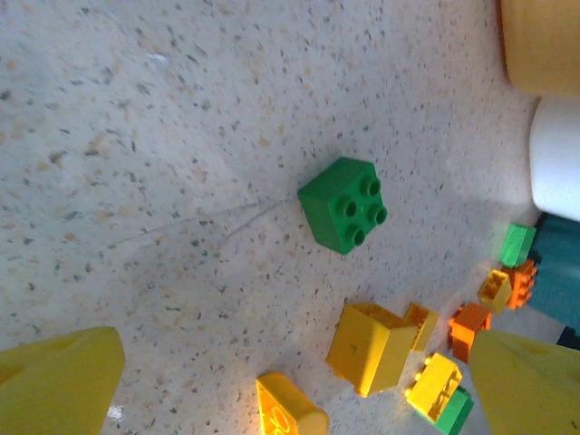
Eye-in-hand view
[request] How far do the fingertips need to slide left or right to match up with the boxy yellow brick located at x=372, y=349? (in centimeters) Answer in a sentence.
[reply] The sideways correction needed to align the end effector with the boxy yellow brick located at x=372, y=349 is 4.1 centimetres right.
[request] How far do the fingertips need to slide left or right to match up with the green brick located at x=344, y=204? (in centimeters) Answer in a sentence.
[reply] The sideways correction needed to align the end effector with the green brick located at x=344, y=204 is 2.0 centimetres right.
[request] Robot, how far forward along the approach axis is the boxy yellow brick located at x=372, y=349 from your fingertips? (in centimeters) Answer in a sentence.
[reply] Ignoring sideways offset, the boxy yellow brick located at x=372, y=349 is ahead of the fingertips along the tool axis by 6.9 centimetres.
